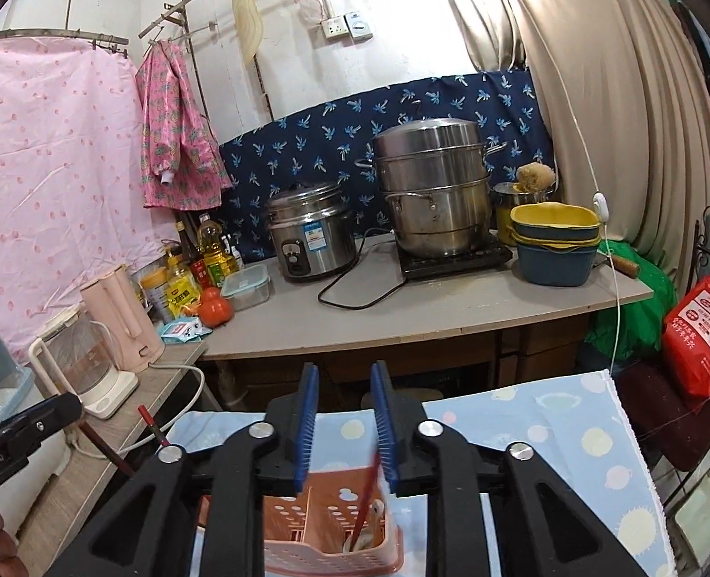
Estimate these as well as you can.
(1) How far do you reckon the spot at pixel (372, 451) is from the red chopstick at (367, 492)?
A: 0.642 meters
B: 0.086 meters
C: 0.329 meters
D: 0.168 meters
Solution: D
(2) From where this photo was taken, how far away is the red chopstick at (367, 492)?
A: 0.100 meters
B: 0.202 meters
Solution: B
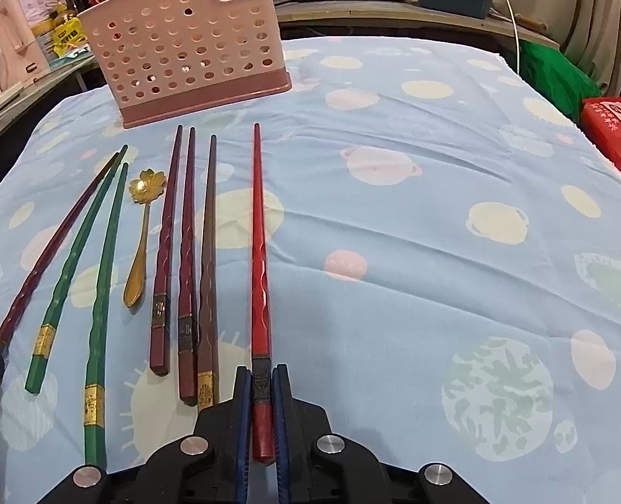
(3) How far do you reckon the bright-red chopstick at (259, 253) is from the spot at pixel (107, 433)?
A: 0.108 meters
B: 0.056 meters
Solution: A
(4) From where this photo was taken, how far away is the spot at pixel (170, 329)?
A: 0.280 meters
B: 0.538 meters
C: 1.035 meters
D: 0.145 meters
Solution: D
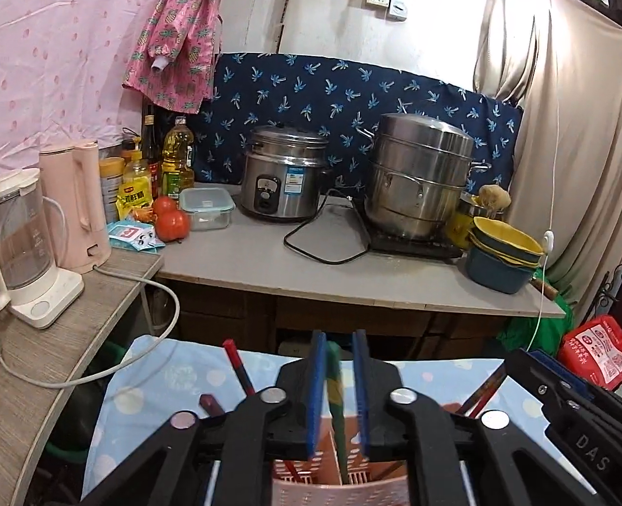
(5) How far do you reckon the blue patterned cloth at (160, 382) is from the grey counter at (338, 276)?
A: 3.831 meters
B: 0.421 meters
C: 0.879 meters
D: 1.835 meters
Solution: B
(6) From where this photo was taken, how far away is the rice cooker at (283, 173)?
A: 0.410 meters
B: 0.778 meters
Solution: B
